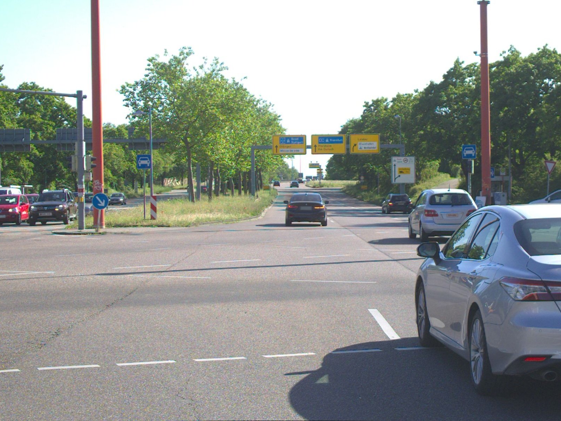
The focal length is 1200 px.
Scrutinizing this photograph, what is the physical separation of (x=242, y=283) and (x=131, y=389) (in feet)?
33.7

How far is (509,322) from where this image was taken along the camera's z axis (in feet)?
27.4

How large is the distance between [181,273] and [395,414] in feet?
45.1

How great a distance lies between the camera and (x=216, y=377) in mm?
10247

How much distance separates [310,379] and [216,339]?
2552 millimetres

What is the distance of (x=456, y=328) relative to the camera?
10.6 meters

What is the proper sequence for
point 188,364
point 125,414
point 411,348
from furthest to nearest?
point 411,348 → point 188,364 → point 125,414

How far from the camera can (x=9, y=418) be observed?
27.2 ft

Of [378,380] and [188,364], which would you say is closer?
[378,380]

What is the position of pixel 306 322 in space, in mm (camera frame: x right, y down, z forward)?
(301, 1311, 14101)

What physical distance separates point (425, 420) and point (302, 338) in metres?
4.62

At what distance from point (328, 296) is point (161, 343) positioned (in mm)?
5683

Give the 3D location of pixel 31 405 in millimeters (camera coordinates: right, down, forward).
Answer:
(-1849, 1441, 8919)

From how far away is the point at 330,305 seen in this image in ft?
53.2

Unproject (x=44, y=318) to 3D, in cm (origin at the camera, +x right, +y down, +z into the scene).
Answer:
(-284, 128, 1441)

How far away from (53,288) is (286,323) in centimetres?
592

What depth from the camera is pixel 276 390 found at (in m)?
9.55

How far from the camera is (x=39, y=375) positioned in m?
10.3

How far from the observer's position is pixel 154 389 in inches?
381

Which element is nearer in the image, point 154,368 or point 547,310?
point 547,310

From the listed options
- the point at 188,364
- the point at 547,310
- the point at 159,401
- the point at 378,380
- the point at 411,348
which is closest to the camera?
the point at 547,310

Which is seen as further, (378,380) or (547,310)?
(378,380)

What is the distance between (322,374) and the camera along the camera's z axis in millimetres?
10318
